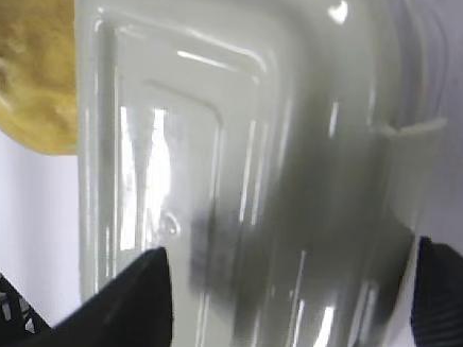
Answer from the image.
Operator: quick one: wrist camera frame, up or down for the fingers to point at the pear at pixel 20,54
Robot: up
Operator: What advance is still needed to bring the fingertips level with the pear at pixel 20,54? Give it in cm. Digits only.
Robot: 8.8
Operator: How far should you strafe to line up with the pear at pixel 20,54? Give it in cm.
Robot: left by 9.4
